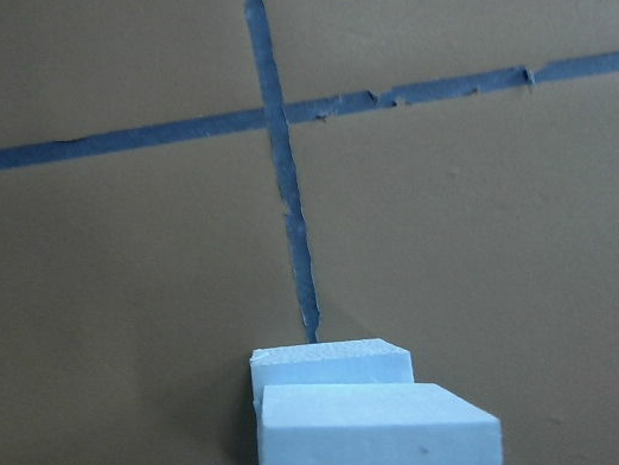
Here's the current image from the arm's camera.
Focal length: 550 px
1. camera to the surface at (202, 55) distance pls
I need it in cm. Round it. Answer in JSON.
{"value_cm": 27}
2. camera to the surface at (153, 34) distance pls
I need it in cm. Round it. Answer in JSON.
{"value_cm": 26}
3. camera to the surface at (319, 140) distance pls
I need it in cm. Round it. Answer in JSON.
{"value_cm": 27}
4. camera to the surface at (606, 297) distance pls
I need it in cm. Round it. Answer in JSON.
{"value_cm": 27}
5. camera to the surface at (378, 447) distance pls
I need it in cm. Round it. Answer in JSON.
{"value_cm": 15}
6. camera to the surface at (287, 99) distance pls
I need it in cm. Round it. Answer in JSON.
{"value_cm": 27}
